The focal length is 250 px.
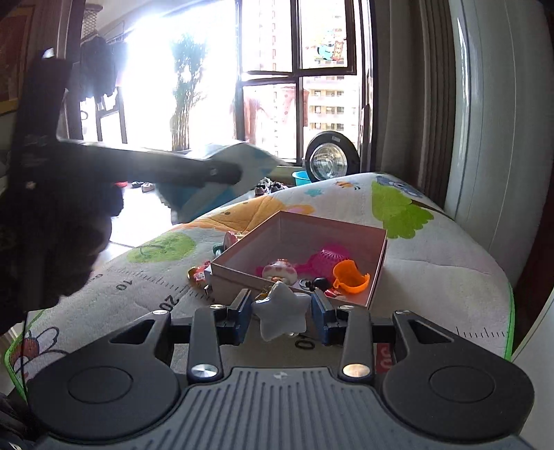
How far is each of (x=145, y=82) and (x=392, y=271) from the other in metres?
3.598

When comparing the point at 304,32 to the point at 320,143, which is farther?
the point at 304,32

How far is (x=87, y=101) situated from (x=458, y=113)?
3.533m

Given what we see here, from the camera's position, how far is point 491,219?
1.677 feet

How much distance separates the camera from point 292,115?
8.552 ft

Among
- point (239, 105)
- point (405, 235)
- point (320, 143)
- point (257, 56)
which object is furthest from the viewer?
point (239, 105)

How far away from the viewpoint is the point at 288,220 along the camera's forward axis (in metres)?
0.460

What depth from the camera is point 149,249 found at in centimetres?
49.5

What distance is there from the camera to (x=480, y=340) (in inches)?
9.64

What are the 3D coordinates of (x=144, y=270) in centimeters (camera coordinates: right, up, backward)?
(-24.9, -6.6, -42.0)

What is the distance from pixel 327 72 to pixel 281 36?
0.702m

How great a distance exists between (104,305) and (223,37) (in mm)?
3028

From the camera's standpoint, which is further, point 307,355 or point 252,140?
point 252,140

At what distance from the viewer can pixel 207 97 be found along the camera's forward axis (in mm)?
2656

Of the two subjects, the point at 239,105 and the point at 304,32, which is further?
the point at 239,105

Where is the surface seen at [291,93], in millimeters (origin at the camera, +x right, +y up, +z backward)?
(109, 1516, -2499)

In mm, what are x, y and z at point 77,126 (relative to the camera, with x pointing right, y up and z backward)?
(-1695, 894, -1503)

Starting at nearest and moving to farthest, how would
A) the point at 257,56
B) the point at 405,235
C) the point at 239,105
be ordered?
the point at 405,235, the point at 257,56, the point at 239,105

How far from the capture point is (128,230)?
6.088ft

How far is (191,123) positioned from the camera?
2759mm

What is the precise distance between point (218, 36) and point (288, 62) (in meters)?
0.900

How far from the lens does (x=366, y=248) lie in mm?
412

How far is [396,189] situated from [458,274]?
35.7cm
